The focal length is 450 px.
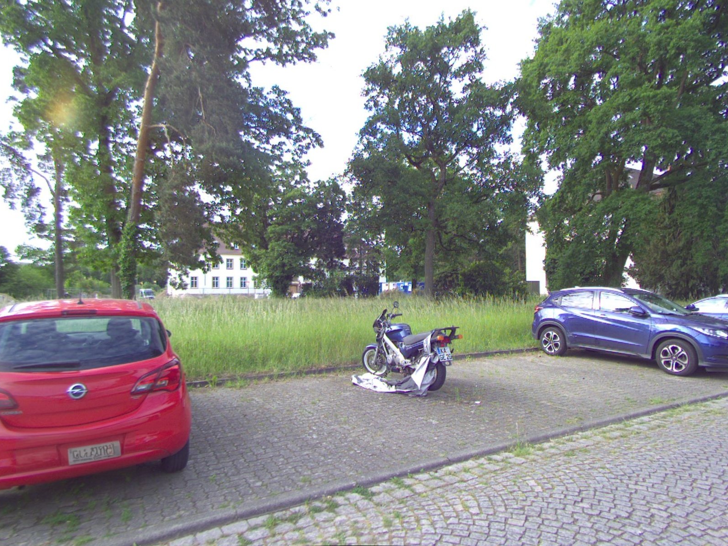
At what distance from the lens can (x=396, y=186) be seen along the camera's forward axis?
23857mm

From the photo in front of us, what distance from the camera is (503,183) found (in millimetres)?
25403

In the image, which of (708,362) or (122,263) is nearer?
(708,362)

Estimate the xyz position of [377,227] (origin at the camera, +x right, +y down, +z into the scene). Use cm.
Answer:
(90, -286, 2917)

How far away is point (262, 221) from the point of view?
55.5 metres

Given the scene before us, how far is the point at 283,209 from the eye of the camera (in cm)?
5048

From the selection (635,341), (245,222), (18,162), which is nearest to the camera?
(635,341)

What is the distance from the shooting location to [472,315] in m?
12.3

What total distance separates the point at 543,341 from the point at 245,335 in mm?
6977

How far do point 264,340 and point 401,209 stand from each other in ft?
64.0

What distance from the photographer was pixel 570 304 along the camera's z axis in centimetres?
1026

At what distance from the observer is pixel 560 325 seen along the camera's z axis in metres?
10.3

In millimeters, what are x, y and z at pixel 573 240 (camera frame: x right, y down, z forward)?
(14034, -2043, 30077)

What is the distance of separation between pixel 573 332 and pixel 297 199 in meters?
45.5

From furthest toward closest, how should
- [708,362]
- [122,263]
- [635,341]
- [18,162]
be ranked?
[18,162], [122,263], [635,341], [708,362]

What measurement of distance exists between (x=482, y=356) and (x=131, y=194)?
66.5 ft

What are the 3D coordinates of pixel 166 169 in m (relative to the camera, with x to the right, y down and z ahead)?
(-9.28, -4.67, 20.97)

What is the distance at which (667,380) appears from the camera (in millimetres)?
7550

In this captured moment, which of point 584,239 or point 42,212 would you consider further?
point 42,212

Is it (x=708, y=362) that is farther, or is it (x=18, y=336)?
(x=708, y=362)

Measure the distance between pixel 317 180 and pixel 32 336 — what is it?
178 ft

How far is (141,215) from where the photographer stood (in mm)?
25199

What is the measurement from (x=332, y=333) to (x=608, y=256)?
926 inches
